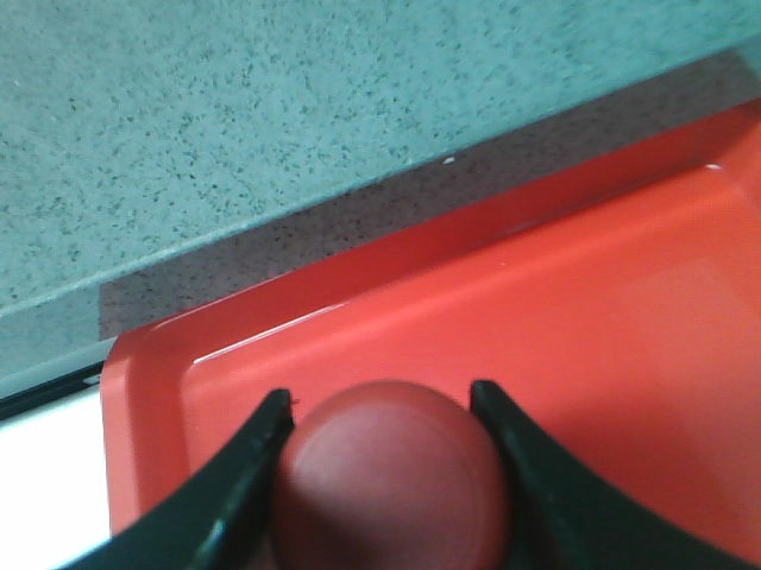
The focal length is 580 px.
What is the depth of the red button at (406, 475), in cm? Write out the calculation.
Real size ~ 3.3 cm
Edges: (280, 475), (503, 475)
Size in the image = 503 - 280 = 223 px
Depth = focal length * real size / size in the image = 580 * 3.3 / 223 = 8.6 cm
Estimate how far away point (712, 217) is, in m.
0.275
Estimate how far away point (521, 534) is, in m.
0.080
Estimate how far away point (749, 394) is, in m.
0.236
